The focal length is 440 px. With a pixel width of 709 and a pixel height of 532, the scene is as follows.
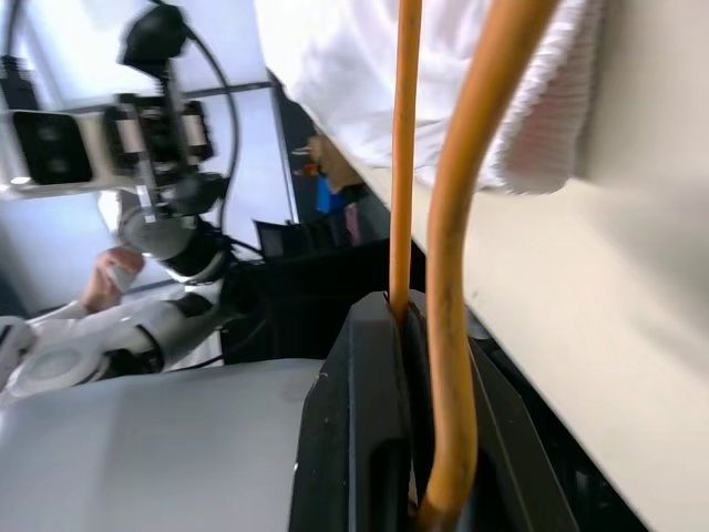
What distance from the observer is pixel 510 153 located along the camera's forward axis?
126mm

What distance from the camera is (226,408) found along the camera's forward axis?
28.8 centimetres

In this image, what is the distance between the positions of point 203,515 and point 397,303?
8.28 inches

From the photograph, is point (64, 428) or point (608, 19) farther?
point (64, 428)

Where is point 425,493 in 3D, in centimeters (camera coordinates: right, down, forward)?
(1.0, 3.0, 5.9)

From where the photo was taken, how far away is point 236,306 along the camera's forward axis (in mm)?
482

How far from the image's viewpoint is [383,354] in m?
0.068

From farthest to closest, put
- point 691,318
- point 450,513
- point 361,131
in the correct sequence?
point 361,131, point 691,318, point 450,513

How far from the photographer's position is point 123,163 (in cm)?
29.2

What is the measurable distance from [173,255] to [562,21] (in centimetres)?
39.9

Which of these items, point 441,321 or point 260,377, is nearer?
point 441,321

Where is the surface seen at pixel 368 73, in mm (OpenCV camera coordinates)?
(10, -108, 243)

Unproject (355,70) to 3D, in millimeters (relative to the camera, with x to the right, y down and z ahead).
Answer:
(3, -116, 256)

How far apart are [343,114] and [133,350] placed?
0.292 meters

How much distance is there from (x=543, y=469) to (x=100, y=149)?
1.024 ft

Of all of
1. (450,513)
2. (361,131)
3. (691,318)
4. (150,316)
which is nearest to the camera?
(450,513)

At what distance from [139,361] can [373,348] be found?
402 mm

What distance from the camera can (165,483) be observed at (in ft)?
0.813

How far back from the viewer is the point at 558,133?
0.119 metres

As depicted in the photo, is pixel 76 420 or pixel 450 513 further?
pixel 76 420

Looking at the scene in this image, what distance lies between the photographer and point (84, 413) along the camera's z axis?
30.6 cm

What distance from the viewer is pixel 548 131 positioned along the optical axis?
0.120 m

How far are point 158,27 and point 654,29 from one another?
0.262m
